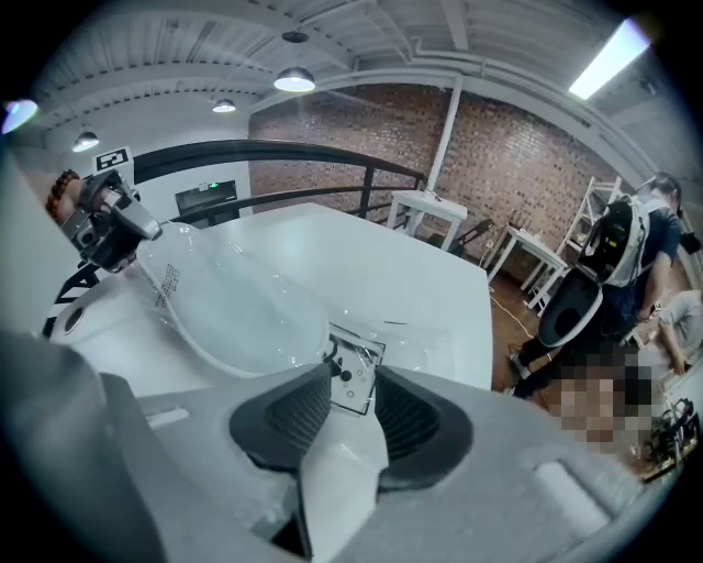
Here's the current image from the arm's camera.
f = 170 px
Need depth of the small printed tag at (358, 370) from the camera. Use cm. 14.1 centimeters, roughly.
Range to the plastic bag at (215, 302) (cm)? Somewhere near 17.4 centimeters.
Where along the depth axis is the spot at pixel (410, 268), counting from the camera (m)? Around 0.292 meters.
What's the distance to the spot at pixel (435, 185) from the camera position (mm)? Around 2082 millimeters.
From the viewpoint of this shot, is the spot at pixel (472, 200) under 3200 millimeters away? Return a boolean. True
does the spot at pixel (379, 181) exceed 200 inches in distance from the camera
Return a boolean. False
